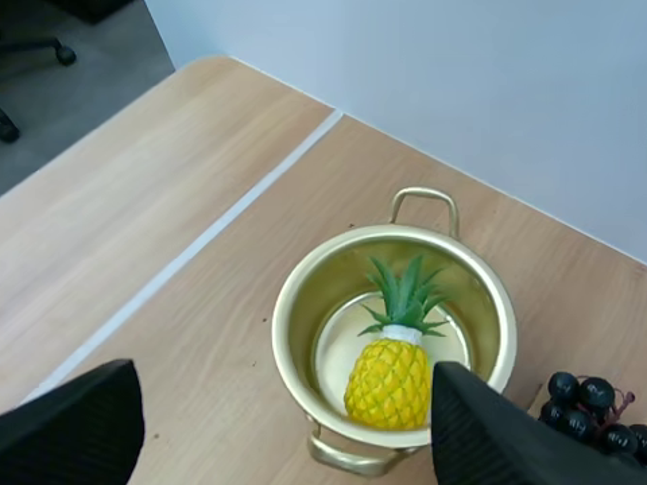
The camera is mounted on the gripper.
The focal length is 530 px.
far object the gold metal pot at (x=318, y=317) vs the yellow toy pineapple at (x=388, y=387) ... the gold metal pot
